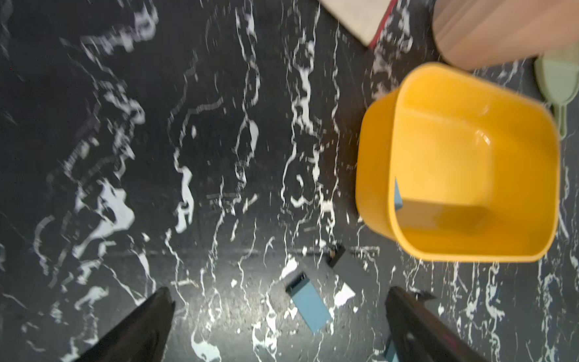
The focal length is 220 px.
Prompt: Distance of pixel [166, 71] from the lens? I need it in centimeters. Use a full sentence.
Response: The distance from the camera to pixel [166, 71] is 18.2 cm.

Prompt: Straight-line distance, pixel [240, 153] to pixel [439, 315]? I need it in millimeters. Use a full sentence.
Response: The 3D distance between pixel [240, 153] and pixel [439, 315] comes to 314 mm.

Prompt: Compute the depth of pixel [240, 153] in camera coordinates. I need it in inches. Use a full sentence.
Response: In this image, the depth of pixel [240, 153] is roughly 8.1 in.

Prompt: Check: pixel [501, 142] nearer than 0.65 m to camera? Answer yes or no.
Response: yes

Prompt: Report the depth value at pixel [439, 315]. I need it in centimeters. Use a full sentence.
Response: Pixel [439, 315] sits 29.5 cm from the camera.

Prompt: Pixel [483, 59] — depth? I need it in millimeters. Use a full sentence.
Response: Measured from the camera, pixel [483, 59] is 266 mm away.

